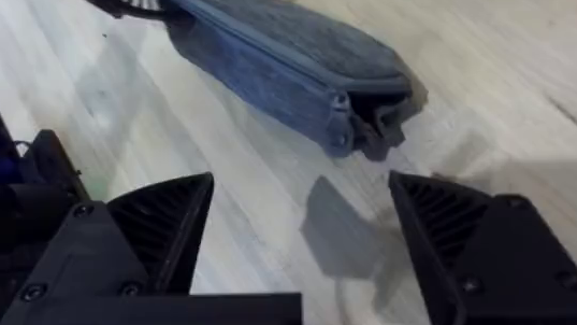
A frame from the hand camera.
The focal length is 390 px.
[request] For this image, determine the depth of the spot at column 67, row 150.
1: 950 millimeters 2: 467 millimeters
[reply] 2
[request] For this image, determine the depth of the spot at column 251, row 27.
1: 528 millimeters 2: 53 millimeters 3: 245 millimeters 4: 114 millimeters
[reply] 3
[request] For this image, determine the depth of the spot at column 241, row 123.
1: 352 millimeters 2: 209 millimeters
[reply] 1
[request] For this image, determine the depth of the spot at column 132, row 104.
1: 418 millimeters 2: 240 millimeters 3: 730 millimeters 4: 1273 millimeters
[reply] 1
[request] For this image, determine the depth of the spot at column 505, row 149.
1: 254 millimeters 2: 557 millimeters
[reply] 1
